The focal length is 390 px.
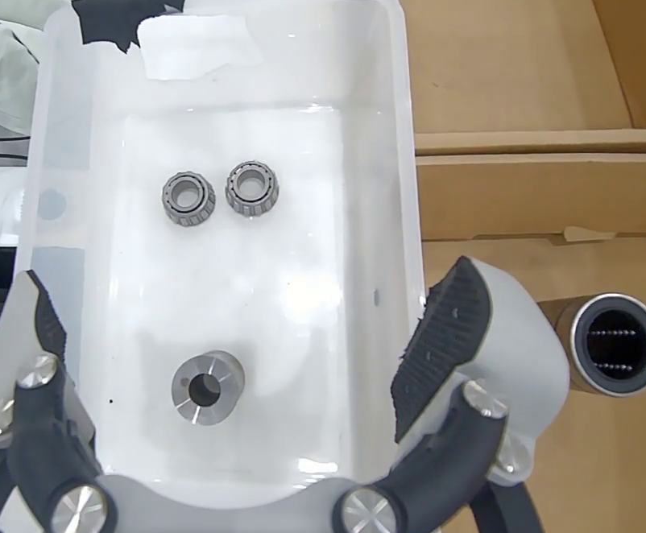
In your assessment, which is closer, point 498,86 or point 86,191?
point 86,191

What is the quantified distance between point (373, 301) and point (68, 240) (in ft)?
0.628

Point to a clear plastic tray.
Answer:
[399, 109]

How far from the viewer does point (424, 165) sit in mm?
220

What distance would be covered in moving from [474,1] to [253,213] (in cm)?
24.8

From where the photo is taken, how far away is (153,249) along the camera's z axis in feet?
0.867

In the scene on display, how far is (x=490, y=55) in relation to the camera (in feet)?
1.021

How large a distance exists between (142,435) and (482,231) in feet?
0.876

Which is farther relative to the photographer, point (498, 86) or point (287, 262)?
point (498, 86)

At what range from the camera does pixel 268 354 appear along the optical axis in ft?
0.867

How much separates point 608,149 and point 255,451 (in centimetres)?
27.7

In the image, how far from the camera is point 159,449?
9.72 inches

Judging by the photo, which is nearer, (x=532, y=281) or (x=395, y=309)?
(x=395, y=309)

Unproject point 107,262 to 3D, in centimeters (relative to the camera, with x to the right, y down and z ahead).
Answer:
(-15.8, -0.2, 25.9)

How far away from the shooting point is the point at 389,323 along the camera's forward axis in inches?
8.33

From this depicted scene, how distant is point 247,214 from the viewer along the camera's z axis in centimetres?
27.1

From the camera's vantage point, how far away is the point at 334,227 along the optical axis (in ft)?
0.923

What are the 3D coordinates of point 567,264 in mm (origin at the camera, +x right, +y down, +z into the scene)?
(163, -1, 290)
